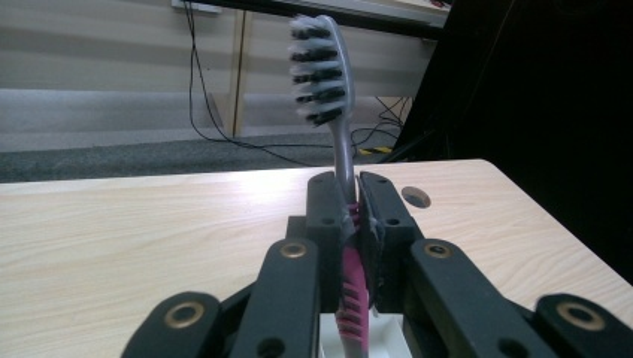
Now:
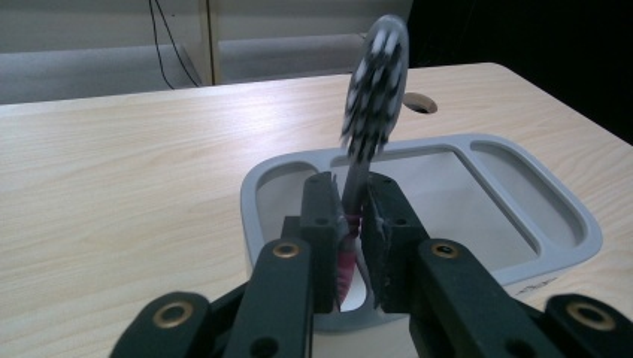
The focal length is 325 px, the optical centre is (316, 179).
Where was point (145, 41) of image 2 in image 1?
[180, 88]
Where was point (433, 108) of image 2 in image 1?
[427, 202]
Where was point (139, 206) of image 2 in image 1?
[196, 276]
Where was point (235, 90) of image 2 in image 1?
[268, 175]
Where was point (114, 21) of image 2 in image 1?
[156, 70]
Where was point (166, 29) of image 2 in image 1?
[200, 80]
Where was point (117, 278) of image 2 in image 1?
hidden
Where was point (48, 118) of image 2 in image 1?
[129, 192]
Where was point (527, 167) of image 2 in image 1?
hidden
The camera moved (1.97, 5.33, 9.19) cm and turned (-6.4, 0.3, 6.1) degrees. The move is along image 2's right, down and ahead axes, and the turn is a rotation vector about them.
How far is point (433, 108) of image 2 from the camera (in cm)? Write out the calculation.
Match in image 1: (427, 202)
Lens distortion: small
Without the rotation = (427, 202) rotated by (6.4, -0.3, -6.1) degrees = (425, 154)
Parallax in y = 154 - 108 = 46 px
Pixels from centre = 154 - 179 = -25 px
Depth = (focal length × move down - pixels from centre × move ahead) / parallax = (325 × 5.33 - (-25) × 9.19) / 46 = (1732.25 - (-229.75)) / 46 = 1962 / 46 = 42.7 cm
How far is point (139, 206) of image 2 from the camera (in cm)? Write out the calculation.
Match in image 1: (196, 276)
Lens distortion: small
Without the rotation = (196, 276) rotated by (6.4, -0.3, -6.1) degrees = (206, 250)
Parallax in x = 206 - 139 = 67 px
Pixels from centre = 206 - 316 = -110 px
Depth = (focal length × move right - pixels from centre × move ahead) / parallax = (325 × 1.97 - (-110) × 9.19) / 67 = (640.25 - (-1010.9)) / 67 = 1651.15 / 67 = 24.6 cm
